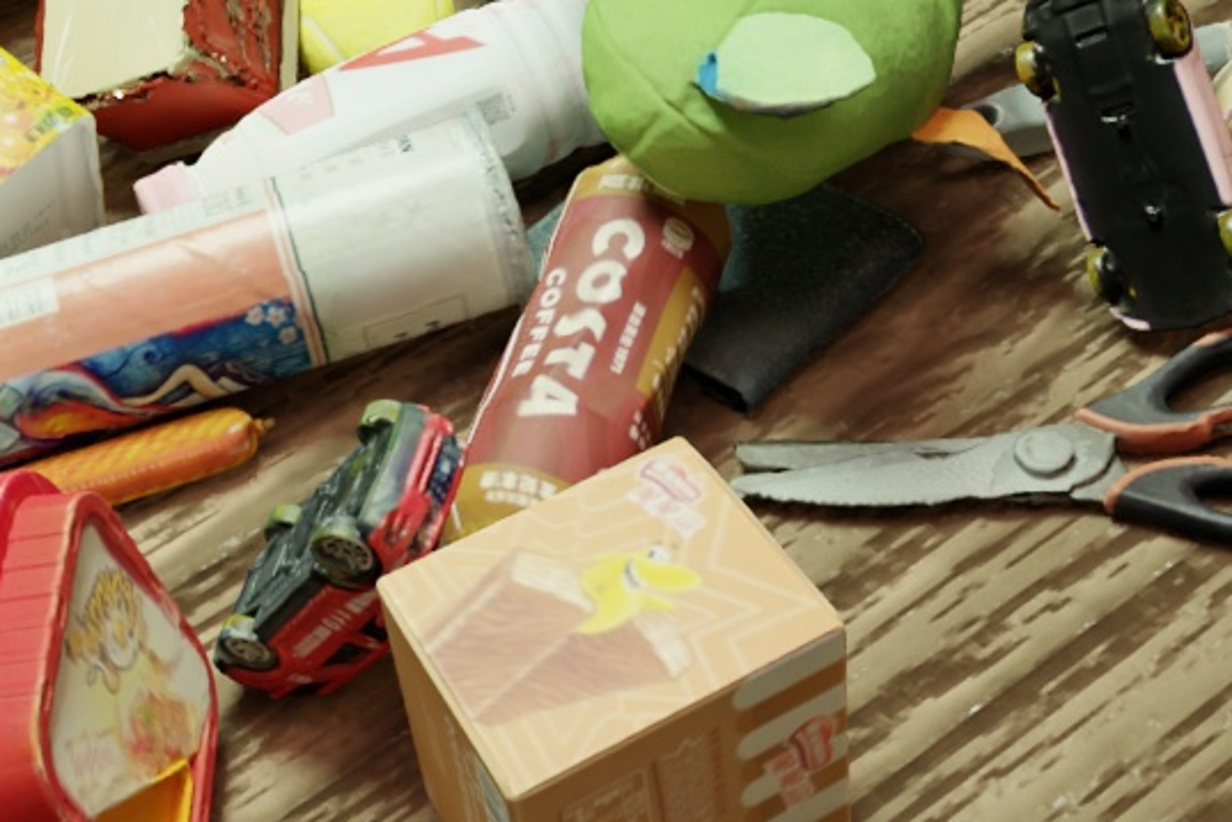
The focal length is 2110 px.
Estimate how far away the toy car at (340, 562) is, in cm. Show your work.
Opposite edges: (413, 402), (272, 697)
Physical size ≈ 9.2 cm
Apparent size = √((413 - 272)² + (697 - 402)²) = 327 px
Distance from the camera = focal length · physical size / apparent size = 2110 · 9.2 / 327 = 59.4 cm
